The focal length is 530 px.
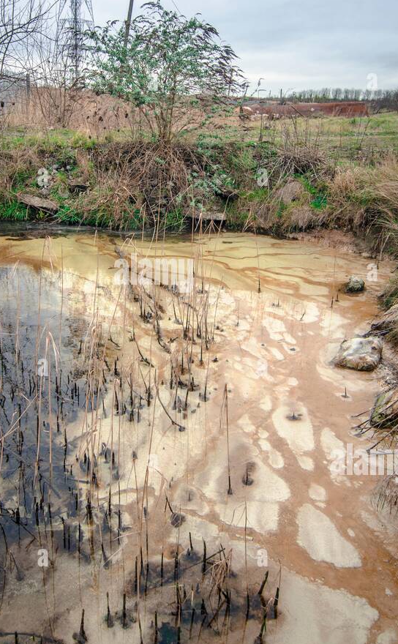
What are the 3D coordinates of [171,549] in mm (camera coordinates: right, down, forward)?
(-144, 1148, 2686)

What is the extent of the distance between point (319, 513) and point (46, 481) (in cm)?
157

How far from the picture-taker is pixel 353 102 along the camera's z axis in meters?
21.8

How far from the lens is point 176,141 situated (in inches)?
381

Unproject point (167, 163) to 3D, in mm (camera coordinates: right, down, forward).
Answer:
(-584, -2865, 9399)

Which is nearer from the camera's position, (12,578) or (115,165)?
(12,578)

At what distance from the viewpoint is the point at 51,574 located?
248 centimetres

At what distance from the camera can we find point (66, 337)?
4930 millimetres

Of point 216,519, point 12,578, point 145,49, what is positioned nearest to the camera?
point 12,578

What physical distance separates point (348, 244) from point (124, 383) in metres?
5.64

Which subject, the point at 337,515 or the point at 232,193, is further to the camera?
the point at 232,193

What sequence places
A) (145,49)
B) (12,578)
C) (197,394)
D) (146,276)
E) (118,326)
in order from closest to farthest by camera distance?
(12,578)
(197,394)
(118,326)
(146,276)
(145,49)

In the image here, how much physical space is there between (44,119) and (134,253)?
644 cm

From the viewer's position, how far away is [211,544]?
2.73m

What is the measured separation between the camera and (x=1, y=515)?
110 inches

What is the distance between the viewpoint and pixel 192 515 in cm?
293

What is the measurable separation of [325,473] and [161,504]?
1055 mm

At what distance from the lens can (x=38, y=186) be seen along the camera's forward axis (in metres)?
9.53

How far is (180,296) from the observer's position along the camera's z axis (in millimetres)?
5990

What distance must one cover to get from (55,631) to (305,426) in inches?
85.5

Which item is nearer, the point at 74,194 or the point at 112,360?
the point at 112,360

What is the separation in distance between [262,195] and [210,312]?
4.59m

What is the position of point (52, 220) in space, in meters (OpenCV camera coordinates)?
(-2.65, -1.83, 9.24)
